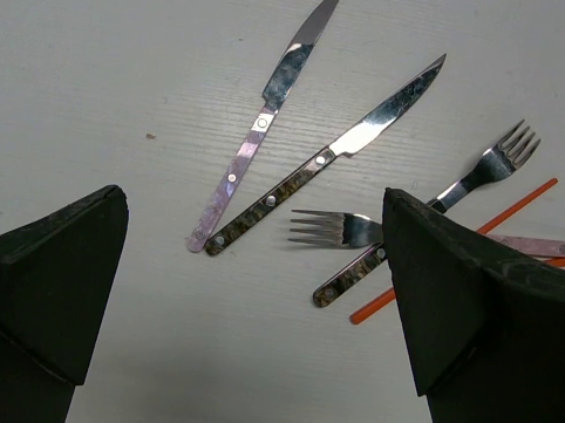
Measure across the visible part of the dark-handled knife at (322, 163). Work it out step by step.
Real size ≈ 22.0 cm
Opposite edges: (207, 253), (438, 74)
Size in the image = √((438 − 207)² + (253 − 74)²) = 292 px
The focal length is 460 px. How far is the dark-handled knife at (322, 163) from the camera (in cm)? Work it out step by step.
Depth = focal length × real size ÷ size in the image = 460 × 22.0 ÷ 292 = 34.7 cm
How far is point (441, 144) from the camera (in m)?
0.35
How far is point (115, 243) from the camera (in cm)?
13.9
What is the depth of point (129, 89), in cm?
34.5
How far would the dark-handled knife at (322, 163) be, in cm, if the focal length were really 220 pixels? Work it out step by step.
Depth = focal length × real size ÷ size in the image = 220 × 22.0 ÷ 292 = 16.6 cm
